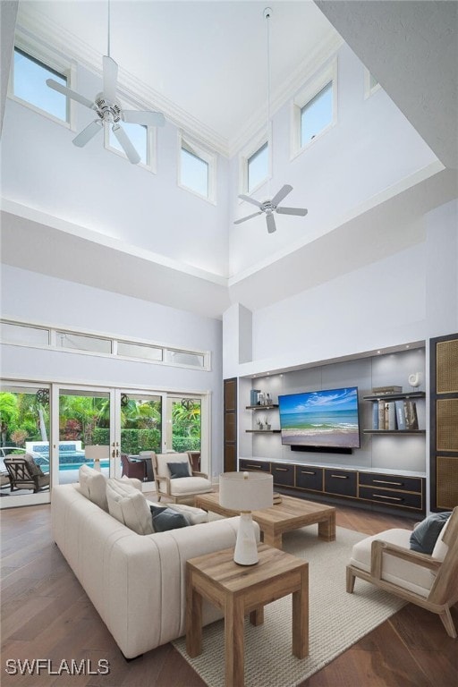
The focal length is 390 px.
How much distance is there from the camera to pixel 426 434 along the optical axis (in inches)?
192

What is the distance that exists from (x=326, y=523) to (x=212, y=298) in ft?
16.3

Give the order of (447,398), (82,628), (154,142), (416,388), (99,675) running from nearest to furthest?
1. (99,675)
2. (82,628)
3. (447,398)
4. (416,388)
5. (154,142)

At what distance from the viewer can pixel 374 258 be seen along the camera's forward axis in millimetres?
6109

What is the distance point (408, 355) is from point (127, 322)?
4910 mm

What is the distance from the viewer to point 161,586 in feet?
7.37

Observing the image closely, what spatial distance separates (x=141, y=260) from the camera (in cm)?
661

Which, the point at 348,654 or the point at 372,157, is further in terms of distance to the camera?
the point at 372,157

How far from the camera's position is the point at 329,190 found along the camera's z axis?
6.03m

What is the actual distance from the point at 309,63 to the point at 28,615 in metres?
7.94

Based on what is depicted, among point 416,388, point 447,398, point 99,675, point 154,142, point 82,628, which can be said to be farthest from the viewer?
point 154,142

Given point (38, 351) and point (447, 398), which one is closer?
point (447, 398)

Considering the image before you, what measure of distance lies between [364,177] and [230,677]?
5691mm

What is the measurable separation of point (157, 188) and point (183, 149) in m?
1.35

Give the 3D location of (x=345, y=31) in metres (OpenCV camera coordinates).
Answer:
(0.73, -1.95, 2.46)

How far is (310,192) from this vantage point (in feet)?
20.8

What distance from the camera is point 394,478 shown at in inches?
203

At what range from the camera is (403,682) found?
6.66 ft

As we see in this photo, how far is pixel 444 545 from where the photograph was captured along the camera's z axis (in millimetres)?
2545

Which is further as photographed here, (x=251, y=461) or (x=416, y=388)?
(x=251, y=461)

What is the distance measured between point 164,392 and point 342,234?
14.7ft

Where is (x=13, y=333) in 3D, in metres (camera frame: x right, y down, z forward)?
(-3.35, -0.16, 6.12)

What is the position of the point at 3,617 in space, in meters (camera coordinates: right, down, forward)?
(-1.52, 1.84, 2.64)
